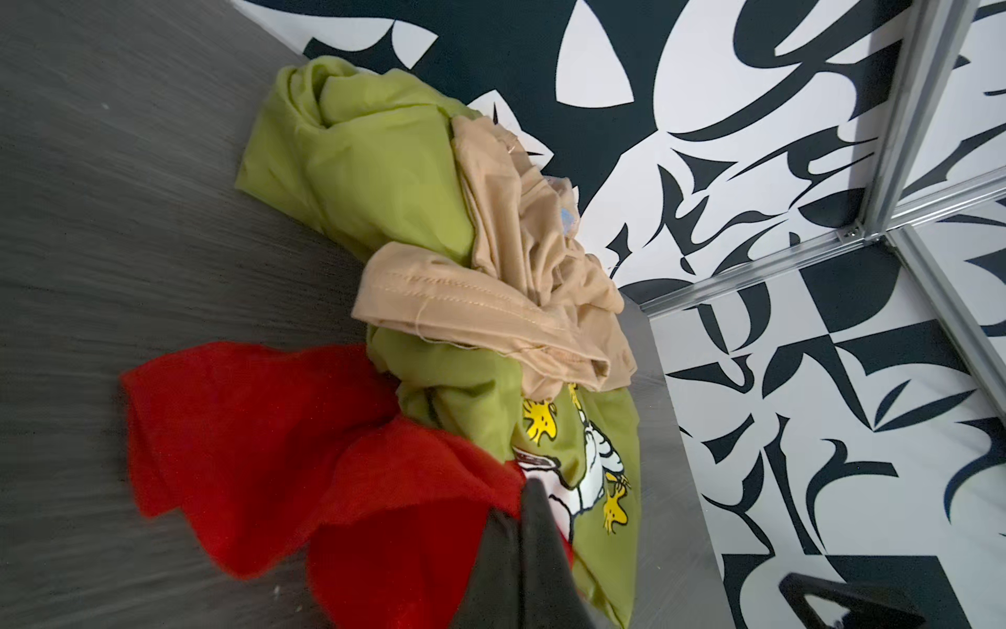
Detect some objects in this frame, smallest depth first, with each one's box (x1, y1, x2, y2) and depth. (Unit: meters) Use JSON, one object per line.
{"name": "green shirt", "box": [236, 57, 641, 627], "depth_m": 0.155}
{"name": "beige cloth", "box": [353, 117, 636, 400], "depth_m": 0.217}

